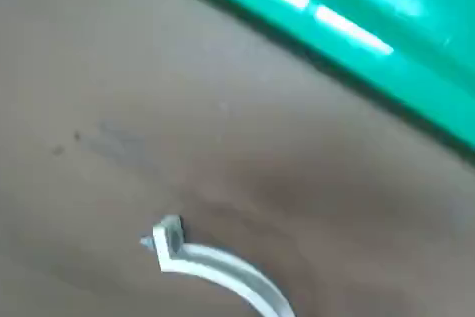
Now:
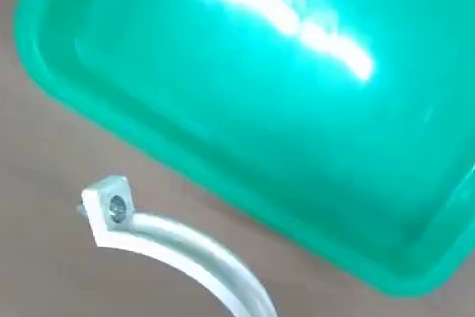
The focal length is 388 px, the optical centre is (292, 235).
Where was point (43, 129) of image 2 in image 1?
out of view
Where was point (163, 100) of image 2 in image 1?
out of view
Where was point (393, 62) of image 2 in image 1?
out of view
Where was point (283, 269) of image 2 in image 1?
[396, 201]
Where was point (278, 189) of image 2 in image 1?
[401, 37]
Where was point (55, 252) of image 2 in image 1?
[11, 184]
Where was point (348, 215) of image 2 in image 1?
out of view
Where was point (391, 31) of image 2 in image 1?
out of view
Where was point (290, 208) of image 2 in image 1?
[432, 66]
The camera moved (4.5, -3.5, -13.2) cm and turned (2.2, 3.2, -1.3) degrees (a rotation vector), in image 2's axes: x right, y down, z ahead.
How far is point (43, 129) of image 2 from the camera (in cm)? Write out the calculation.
Same point in image 1: out of view, so can't triangulate
Depth ≈ 28.1 cm
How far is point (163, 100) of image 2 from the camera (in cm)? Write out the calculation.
Same point in image 1: out of view, so can't triangulate
Depth ≈ 27.1 cm
